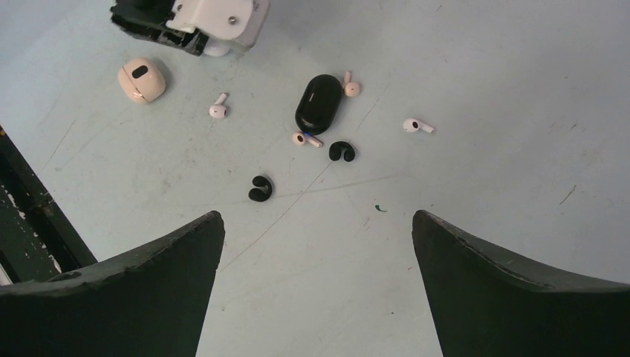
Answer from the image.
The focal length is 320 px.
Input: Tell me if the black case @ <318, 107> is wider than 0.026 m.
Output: Yes.
